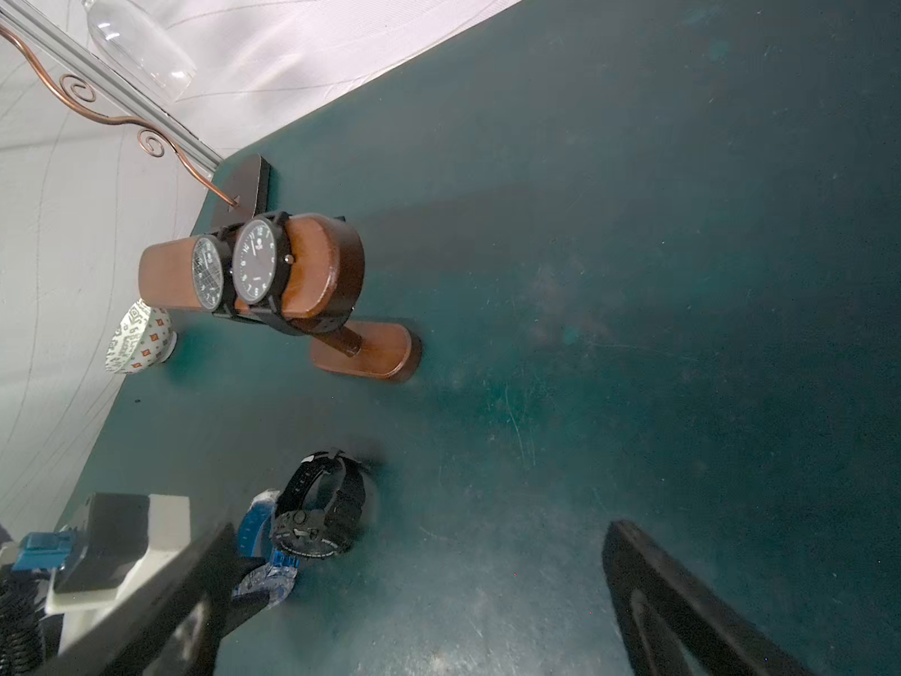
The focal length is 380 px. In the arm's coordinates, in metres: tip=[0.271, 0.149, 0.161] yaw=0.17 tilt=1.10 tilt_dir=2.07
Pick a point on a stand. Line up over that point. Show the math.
Stand: at (325, 263)
Spot straight below the gripper: (570, 561)
Gap right in the picture ≈ -0.049 m
Gap up in the picture ≈ 0.107 m
Picture right, in the arm's axes = (cos(yaw), sin(yaw)) = (cos(0.17), sin(0.17)) = (0.986, 0.169)
Picture up, in the arm's axes = (-sin(yaw), cos(yaw)) = (-0.169, 0.986)
Move = gap right · picture right + gap up · picture up = -0.049 · (0.986, 0.169) + 0.107 · (-0.169, 0.986) = (-0.066, 0.097) m
Goal = tip + move = (0.271, 0.149) + (-0.066, 0.097) = (0.205, 0.246) m
Distance to move = √((-0.066)² + 0.097²) = 0.117 m
Lined up before moving (within 0.02 m)? 0.117 ≥ 0.02, so no
